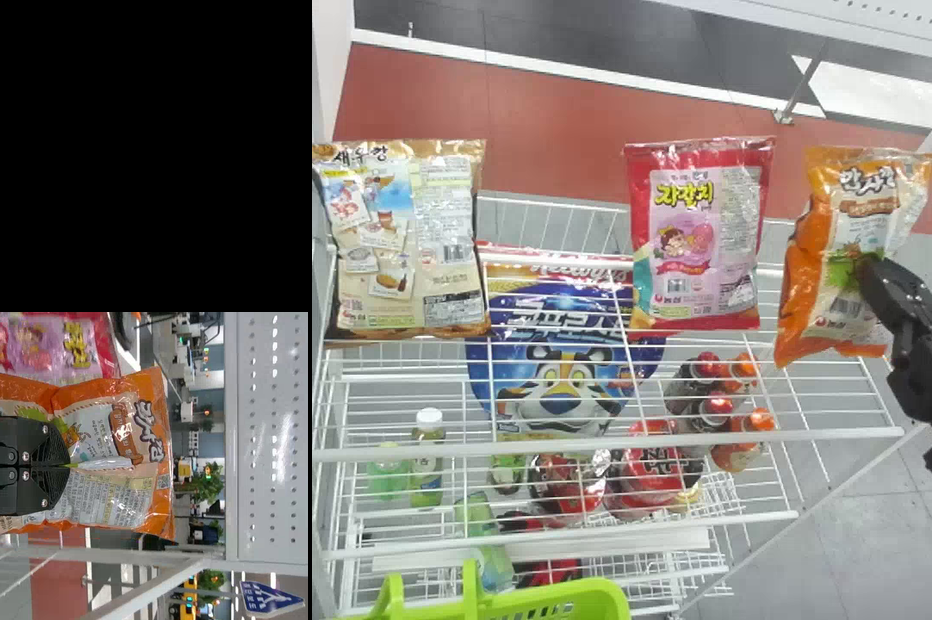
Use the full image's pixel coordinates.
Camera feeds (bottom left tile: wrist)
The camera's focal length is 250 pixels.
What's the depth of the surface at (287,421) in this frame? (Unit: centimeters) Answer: Approximately 30.7 cm.
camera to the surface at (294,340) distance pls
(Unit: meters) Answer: Approximately 0.300 m.
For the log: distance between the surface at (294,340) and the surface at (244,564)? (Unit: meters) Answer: Approximately 0.292 m.
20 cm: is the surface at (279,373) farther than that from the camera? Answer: Yes.
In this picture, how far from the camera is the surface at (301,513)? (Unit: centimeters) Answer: Approximately 31.6 cm.
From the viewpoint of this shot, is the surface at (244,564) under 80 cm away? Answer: Yes.
